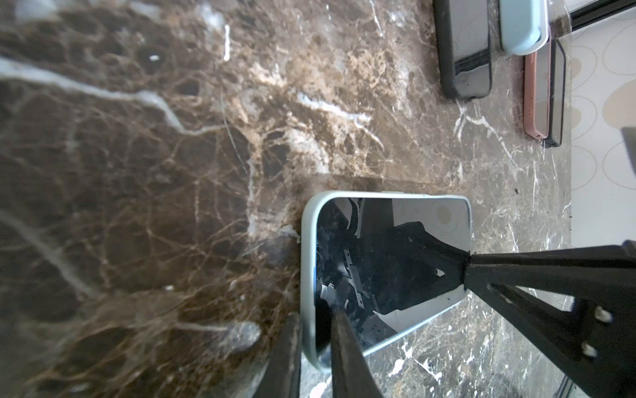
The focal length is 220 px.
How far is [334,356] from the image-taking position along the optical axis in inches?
2.96

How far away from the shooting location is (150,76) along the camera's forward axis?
0.07m

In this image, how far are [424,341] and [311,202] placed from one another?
0.14 m

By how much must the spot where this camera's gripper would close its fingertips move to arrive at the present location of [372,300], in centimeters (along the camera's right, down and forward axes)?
(2.9, -0.3, 1.7)

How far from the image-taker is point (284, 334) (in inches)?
3.13

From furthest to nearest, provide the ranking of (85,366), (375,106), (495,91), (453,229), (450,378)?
(495,91), (450,378), (453,229), (375,106), (85,366)

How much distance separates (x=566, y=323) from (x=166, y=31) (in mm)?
254

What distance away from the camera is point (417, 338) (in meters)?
0.15

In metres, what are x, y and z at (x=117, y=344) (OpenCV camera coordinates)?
(-0.058, 0.040, 0.066)

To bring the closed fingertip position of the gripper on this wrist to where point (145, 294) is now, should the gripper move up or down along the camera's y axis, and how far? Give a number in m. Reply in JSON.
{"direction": "up", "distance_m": 0.023}

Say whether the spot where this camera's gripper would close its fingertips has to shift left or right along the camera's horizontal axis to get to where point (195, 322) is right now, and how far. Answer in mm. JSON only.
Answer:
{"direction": "left", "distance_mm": 41}

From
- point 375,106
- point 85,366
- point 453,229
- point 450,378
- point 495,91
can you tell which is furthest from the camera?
point 495,91

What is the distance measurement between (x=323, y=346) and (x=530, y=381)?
1.330 ft

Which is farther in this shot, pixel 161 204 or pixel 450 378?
pixel 450 378

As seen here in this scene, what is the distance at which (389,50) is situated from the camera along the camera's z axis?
136 millimetres

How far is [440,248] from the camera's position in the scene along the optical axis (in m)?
0.15

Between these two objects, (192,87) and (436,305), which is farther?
(436,305)

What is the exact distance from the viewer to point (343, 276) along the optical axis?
3.94 inches

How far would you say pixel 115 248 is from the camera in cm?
6.5

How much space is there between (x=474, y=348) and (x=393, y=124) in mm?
211

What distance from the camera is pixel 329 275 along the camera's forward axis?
0.10 metres

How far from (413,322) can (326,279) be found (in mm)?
74

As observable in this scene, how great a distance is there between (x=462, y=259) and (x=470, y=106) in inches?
5.03

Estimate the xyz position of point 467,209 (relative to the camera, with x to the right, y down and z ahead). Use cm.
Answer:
(11.8, 0.7, 17.2)

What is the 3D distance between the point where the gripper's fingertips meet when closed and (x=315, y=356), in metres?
0.01

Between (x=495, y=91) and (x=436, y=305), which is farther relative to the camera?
(x=495, y=91)

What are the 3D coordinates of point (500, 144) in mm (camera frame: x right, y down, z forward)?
(203, -55, 243)
